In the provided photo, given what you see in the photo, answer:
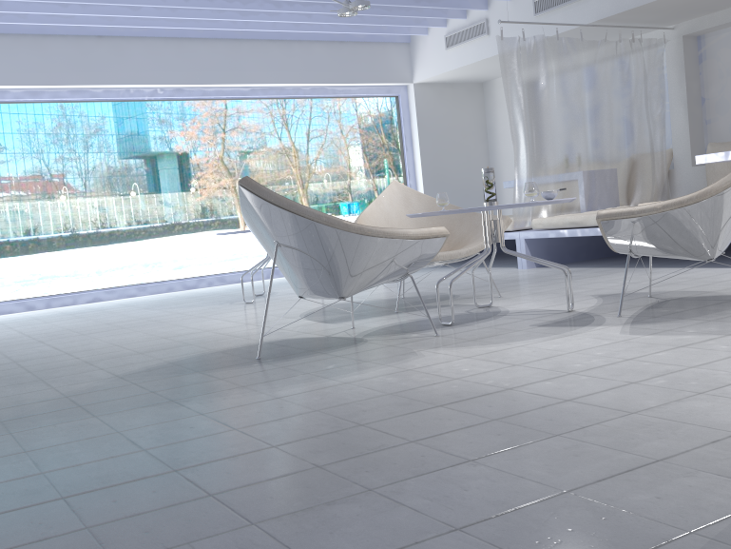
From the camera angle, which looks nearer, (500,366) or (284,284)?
(500,366)

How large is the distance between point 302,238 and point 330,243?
127mm

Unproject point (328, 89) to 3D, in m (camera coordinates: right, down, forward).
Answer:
(-0.40, -2.01, 9.20)

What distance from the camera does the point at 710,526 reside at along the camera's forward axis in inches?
52.1

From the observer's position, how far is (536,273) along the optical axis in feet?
20.5

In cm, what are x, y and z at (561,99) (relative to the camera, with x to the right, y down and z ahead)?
(163, -146, 699)

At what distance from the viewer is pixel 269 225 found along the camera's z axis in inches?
138

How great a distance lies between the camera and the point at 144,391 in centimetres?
303

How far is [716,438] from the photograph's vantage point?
1.78 metres

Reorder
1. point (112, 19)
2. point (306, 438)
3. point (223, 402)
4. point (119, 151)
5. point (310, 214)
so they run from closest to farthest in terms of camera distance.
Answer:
point (306, 438) → point (223, 402) → point (310, 214) → point (112, 19) → point (119, 151)

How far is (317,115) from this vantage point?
1097 cm

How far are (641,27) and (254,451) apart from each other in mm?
6565

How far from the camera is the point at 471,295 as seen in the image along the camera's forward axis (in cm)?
517

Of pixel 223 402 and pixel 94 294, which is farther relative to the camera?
pixel 94 294

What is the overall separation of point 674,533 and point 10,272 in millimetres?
8943

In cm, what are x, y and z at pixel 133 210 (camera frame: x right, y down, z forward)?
(-268, -74, 979)

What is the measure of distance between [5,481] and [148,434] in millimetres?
427

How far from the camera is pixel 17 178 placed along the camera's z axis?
30.1 ft

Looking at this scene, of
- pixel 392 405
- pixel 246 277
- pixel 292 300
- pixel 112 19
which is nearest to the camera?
pixel 392 405

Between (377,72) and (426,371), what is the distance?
6.98m

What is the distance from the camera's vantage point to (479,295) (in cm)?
512

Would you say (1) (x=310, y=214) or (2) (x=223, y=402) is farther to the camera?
(1) (x=310, y=214)

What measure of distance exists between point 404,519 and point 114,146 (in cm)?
890
